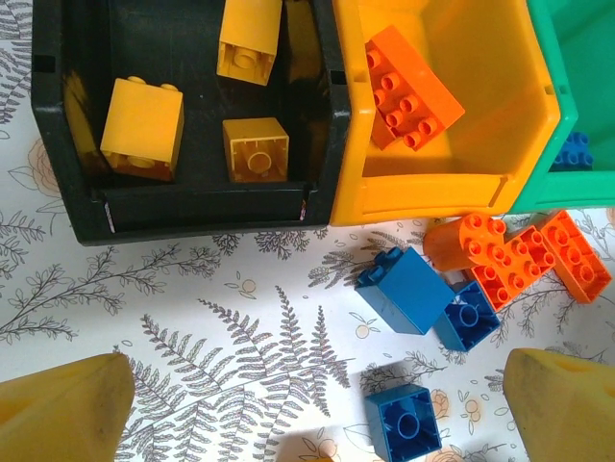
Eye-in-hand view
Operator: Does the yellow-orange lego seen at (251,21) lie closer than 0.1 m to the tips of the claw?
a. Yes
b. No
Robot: b
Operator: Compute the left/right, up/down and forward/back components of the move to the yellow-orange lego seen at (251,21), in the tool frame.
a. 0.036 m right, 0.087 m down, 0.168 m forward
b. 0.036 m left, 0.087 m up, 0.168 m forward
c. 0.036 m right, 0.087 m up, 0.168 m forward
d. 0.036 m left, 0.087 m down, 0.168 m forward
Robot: b
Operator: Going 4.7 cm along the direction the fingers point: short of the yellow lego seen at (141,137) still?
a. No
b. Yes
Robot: b
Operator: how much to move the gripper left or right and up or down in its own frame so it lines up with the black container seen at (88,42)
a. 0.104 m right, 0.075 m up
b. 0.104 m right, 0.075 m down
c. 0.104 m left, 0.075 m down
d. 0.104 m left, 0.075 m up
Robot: d
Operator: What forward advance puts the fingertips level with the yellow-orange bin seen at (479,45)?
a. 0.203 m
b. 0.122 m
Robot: a
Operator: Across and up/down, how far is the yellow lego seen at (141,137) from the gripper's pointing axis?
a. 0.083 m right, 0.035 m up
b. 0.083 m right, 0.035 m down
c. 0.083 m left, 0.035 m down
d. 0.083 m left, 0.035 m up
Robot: d
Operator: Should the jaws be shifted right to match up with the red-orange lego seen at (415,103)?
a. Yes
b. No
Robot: a
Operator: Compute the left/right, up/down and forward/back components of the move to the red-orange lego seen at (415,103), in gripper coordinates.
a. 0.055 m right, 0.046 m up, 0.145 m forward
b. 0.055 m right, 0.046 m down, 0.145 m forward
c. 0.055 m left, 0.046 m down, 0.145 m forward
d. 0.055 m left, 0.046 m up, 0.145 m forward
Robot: a
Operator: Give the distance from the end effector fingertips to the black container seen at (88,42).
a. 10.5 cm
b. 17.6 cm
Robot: b
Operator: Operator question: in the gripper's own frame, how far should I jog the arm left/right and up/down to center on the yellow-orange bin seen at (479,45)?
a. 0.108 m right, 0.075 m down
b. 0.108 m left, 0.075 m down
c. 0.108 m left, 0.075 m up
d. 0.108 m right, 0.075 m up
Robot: d
